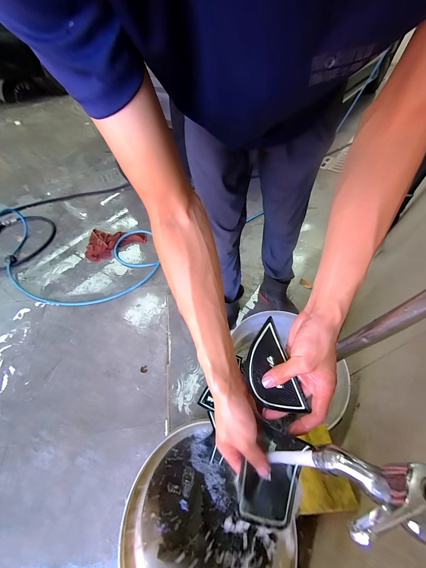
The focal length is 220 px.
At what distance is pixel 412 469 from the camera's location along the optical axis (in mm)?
137

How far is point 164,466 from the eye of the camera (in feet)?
1.65

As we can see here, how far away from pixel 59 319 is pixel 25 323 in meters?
0.15

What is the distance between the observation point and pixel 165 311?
1085 millimetres

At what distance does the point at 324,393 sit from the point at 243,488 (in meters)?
0.16

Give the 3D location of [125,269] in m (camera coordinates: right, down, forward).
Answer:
(-0.489, -0.081, 1.242)

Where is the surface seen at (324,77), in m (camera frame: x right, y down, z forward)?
(0.095, -0.175, 0.189)

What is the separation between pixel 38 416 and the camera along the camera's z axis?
840 mm

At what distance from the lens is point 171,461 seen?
19.98 inches

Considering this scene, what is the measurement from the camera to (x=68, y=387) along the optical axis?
2.930 feet

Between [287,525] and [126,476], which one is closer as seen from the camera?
[287,525]

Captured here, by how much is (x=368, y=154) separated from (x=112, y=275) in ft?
3.98

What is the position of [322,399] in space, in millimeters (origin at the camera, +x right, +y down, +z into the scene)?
(138, 145, 279)

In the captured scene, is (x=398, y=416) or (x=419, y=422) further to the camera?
(x=398, y=416)

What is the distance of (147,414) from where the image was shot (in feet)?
2.80

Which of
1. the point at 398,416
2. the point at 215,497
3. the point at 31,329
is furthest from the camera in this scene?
the point at 31,329

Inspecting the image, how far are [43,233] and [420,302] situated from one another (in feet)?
6.16

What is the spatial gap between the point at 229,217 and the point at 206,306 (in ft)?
1.21

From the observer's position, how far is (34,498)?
72.7cm

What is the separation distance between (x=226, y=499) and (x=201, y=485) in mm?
57

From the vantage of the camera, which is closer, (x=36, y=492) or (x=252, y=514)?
(x=252, y=514)

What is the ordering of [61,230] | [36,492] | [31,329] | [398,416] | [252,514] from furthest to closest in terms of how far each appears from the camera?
1. [61,230]
2. [31,329]
3. [36,492]
4. [398,416]
5. [252,514]

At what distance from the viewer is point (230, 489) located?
1.564ft
